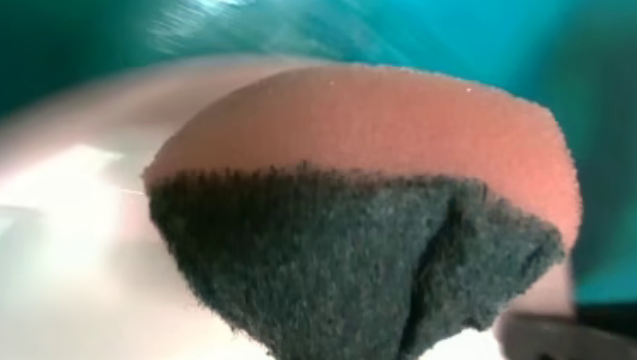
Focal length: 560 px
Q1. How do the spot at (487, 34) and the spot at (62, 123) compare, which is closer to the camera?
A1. the spot at (62, 123)

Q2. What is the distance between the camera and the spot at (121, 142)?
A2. 0.126m

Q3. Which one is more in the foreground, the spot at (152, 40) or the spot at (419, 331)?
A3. the spot at (419, 331)

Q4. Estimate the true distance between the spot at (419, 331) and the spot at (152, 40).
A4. 0.087m

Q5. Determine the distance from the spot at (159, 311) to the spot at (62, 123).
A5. 0.052m

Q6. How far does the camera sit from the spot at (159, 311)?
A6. 0.141m

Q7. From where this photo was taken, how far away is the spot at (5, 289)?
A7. 0.127m

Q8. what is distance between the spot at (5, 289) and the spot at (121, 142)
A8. 0.043m

